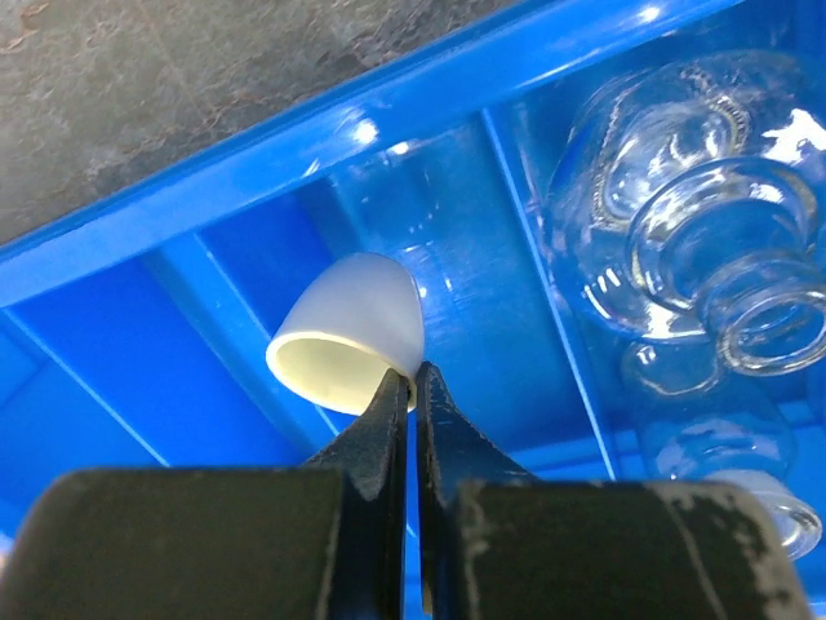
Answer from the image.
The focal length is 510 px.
Would a ruler show the tiny white cup as wider than 2 cm? (yes/no)
yes
Would you say the tiny white cup or the blue tray is farther from the camera?
The blue tray.
Can you measure the tiny white cup at pixel x=354, y=326 to the blue tray at pixel x=145, y=304?
Roughly 12.9 cm.
